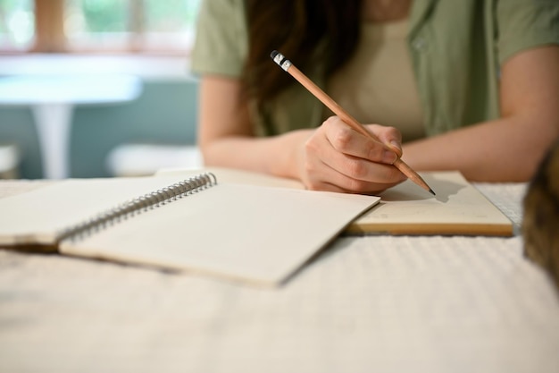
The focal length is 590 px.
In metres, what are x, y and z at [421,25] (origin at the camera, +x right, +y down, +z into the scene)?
(0.25, -0.28, 1.02)

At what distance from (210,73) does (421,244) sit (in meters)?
0.69

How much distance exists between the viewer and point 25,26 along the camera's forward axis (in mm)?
2943

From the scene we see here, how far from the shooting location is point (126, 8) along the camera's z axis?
295 cm

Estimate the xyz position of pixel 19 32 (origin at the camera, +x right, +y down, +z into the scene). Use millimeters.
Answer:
(-1296, -765, 2949)

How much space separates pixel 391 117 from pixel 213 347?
819 mm

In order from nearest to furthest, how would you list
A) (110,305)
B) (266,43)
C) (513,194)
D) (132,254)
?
(110,305), (132,254), (513,194), (266,43)

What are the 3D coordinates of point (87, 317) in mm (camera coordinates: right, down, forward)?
(-105, 72, 326)

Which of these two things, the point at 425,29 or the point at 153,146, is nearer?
the point at 425,29

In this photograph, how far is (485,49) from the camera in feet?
3.48

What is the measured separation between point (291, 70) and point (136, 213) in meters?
0.22

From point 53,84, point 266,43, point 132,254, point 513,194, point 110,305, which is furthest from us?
point 53,84

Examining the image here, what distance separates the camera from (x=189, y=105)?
269cm

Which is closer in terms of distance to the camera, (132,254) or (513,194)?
(132,254)

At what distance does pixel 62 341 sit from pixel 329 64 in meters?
0.82

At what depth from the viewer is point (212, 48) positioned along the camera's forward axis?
1.07m

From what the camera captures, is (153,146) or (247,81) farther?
(153,146)

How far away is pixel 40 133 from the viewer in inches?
97.7

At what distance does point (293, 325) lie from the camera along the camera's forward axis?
1.03ft

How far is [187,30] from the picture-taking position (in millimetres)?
3000

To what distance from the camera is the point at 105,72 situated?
2744 mm

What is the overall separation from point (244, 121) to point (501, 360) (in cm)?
83

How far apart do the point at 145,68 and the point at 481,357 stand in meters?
2.64
